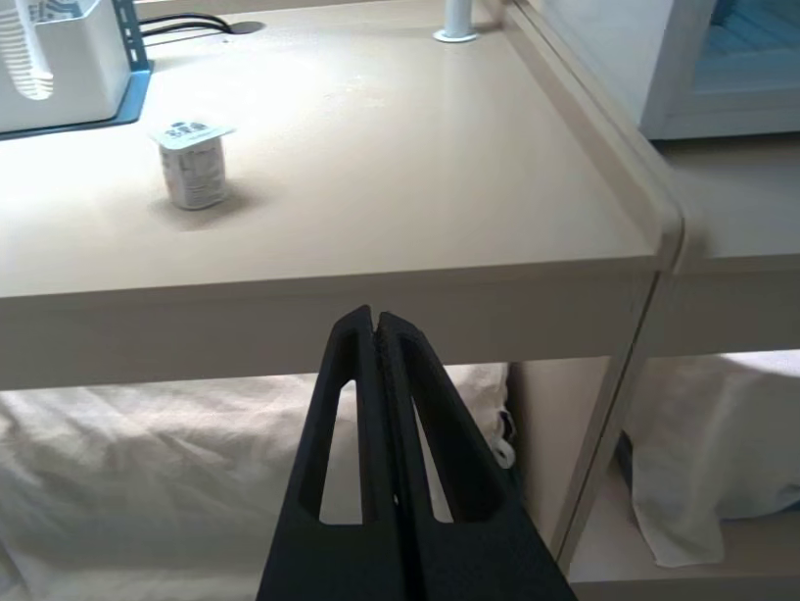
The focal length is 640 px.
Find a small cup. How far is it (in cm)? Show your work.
Position in the image: (192, 164)
Edges: (188, 210), (192, 121)
Span in pixels = √((192 − 188)² + (210 − 121)²) = 89 px
Physical span ≈ 6.9 cm
Depth = focal length × physical span / span in pixels = 640 × 6.9 / 89 = 49.6 cm
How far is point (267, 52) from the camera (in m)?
0.805
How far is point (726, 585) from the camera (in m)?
0.799
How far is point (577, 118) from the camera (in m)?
0.561
